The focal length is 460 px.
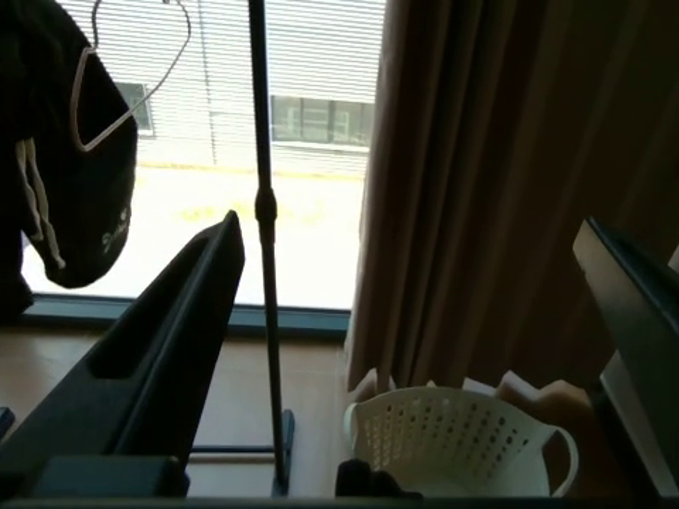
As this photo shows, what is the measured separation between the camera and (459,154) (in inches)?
37.89

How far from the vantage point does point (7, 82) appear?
580 mm

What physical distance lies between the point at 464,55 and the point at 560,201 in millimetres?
413

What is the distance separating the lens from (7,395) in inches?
52.75

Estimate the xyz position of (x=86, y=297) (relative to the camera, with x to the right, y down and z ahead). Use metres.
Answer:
(-0.815, 0.140, 1.555)

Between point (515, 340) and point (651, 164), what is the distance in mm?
583

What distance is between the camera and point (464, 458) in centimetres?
114.3

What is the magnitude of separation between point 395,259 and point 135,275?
0.93m

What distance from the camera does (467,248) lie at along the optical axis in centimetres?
108.3

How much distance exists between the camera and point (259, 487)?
3.822 feet

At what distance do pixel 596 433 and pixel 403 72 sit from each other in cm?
120.1

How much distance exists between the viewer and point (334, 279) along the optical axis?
153.6 centimetres

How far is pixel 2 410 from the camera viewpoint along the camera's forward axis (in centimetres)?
129.4

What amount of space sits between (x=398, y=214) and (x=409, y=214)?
0.03 meters

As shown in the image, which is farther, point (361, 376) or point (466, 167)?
point (361, 376)

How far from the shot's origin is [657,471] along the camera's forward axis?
1120 mm

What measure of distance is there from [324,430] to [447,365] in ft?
1.29

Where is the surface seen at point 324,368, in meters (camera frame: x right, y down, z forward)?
(-0.042, 0.357, 1.452)

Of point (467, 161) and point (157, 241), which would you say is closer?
point (467, 161)

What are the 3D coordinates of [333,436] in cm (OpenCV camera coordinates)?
(-1.4, 50.4, 127.5)

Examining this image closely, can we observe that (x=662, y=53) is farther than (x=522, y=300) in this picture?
No
